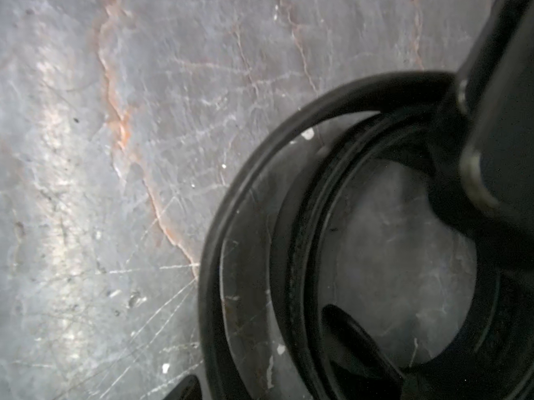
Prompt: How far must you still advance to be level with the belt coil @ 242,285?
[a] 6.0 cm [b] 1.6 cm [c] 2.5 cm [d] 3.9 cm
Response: [d] 3.9 cm

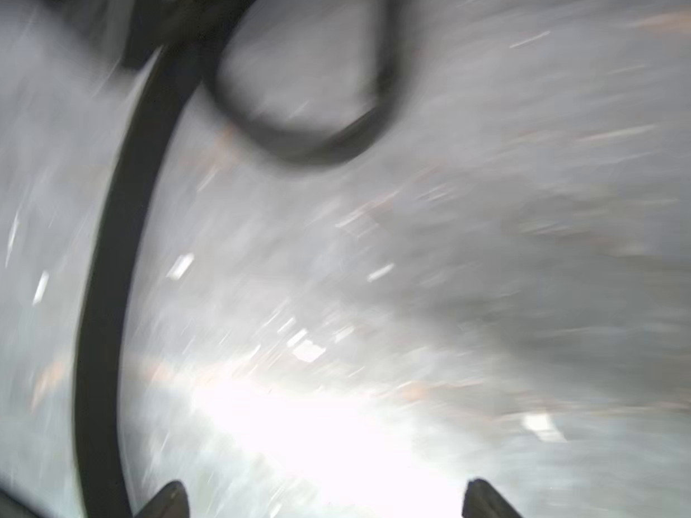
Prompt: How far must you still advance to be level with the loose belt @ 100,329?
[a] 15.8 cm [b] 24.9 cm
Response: [a] 15.8 cm

